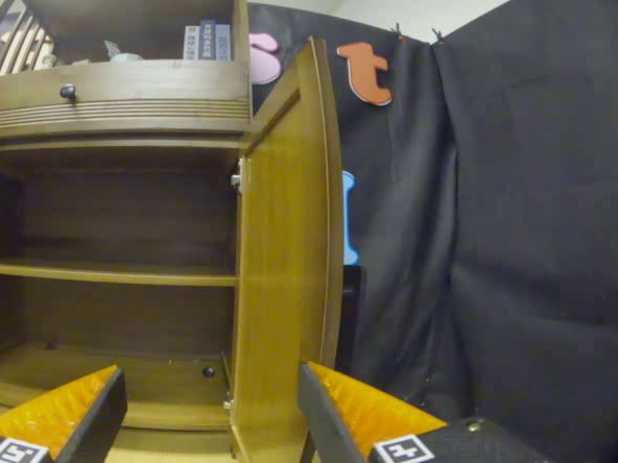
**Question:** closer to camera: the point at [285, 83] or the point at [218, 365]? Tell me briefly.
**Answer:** The point at [285, 83] is in front.

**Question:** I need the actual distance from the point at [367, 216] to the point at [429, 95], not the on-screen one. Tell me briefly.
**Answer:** Estimated: 0.621 meters.

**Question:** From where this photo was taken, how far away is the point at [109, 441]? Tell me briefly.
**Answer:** About 0.091 meters from the camera.

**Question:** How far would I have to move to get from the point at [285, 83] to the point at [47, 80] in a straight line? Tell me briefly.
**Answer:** Just about 0.404 meters.

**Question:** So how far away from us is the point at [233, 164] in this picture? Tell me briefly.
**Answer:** Depth: 0.589 meters.

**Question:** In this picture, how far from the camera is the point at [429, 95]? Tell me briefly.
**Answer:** 1.128 meters from the camera.

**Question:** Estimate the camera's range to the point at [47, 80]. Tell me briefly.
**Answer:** It's roughly 0.357 meters from the lens.

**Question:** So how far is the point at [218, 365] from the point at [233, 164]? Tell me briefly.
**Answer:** Straight line: 0.552 meters.

